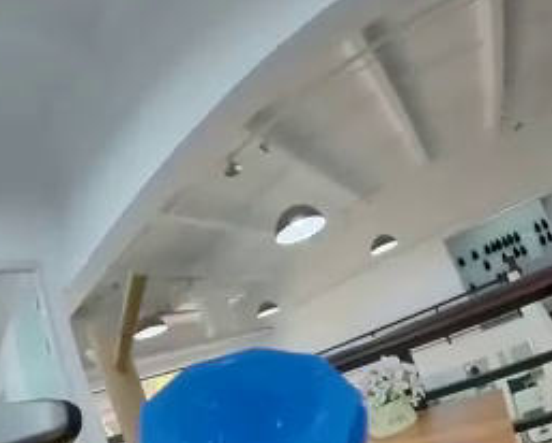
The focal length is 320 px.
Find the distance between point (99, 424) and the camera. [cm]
~178 centimeters.

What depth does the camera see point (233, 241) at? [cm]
~631 centimeters.

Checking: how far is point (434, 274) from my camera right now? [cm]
~626 centimeters.

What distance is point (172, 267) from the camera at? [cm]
~584 centimeters.

